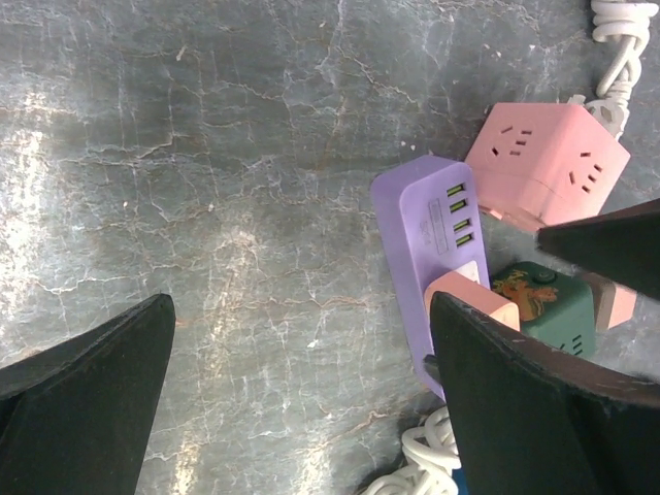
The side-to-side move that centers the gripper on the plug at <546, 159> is 12.5 centimeters right.
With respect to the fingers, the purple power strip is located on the right.
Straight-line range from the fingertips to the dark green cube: 20.2 centimeters.
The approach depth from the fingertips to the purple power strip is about 8.9 centimeters.
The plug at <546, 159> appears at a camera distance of 22.6 centimeters.
